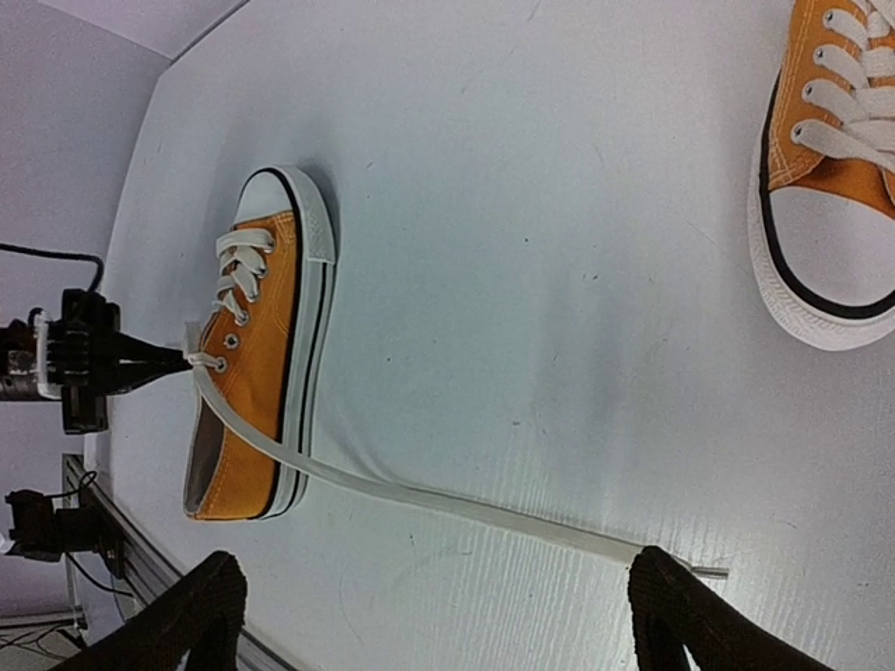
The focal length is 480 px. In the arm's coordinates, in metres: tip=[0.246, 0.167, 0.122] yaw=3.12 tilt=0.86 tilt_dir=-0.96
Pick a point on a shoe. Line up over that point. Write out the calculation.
Shoe: at (266, 329)
Going straight down, the gripper lands at: (606, 497)
Error right in the image ~ -0.192 m
Error up in the image ~ 0.093 m
Image right, in the arm's axes = (cos(yaw), sin(yaw)) = (cos(3.12), sin(3.12)) = (-1.000, 0.022)
Image up, in the arm's axes = (-sin(yaw), cos(yaw)) = (-0.022, -1.000)
Move = error right * image right + error up * image up = -0.192 * (-1.000, 0.022) + 0.093 * (-0.022, -1.000) = (0.190, -0.097) m
New position = tip + move = (0.246, 0.167) + (0.190, -0.097) = (0.436, 0.070) m
Distance to move = sqrt(0.190**2 + (-0.097)**2) = 0.213 m
Lined up before the move (within 0.02 m)? 0.213 >= 0.02, so no
